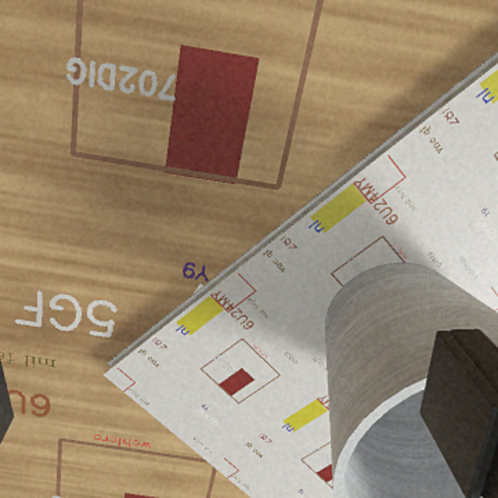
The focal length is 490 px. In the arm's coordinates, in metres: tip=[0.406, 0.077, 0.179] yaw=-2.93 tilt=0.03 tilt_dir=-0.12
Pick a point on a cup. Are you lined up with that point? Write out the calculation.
Cup: at (393, 367)
Where the gripper would land: (221, 188)
Gap right in the picture: about 0.049 m
Gap up in the picture: about -0.027 m
Picture right, in the arm's axes = (cos(yaw), sin(yaw)) = (cos(-2.93), sin(-2.93)) = (-0.978, -0.210)
Picture up, in the arm's axes = (-sin(yaw), cos(yaw)) = (0.210, -0.978)
Move = gap right * picture right + gap up * picture up = 0.049 * (-0.978, -0.210) + (-0.027) * (0.210, -0.978) = (-0.054, 0.016) m
New position = tip + move = (0.406, 0.077) + (-0.054, 0.016) = (0.352, 0.093) m
Length of the move = sqrt((-0.054)^2 + 0.016^2) = 0.056 m
Lined up (within 0.02 m)? 0.056 >= 0.02, so no
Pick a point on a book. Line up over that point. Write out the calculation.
Book: at (437, 202)
Where the gripper would land: (221, 188)
Gap right in the picture: about 0.086 m
Gap up in the picture: about -0.002 m
Picture right, in the arm's axes = (cos(yaw), sin(yaw)) = (cos(-2.93), sin(-2.93)) = (-0.978, -0.210)
Picture up, in the arm's axes = (-sin(yaw), cos(yaw)) = (0.210, -0.978)
Move = gap right * picture right + gap up * picture up = 0.086 * (-0.978, -0.210) + (-0.002) * (0.210, -0.978) = (-0.085, -0.016) m
New position = tip + move = (0.406, 0.077) + (-0.085, -0.016) = (0.321, 0.061) m
Length of the move = sqrt((-0.085)^2 + (-0.016)^2) = 0.086 m
Lined up already (within 0.02 m)? 0.086 >= 0.02, so no
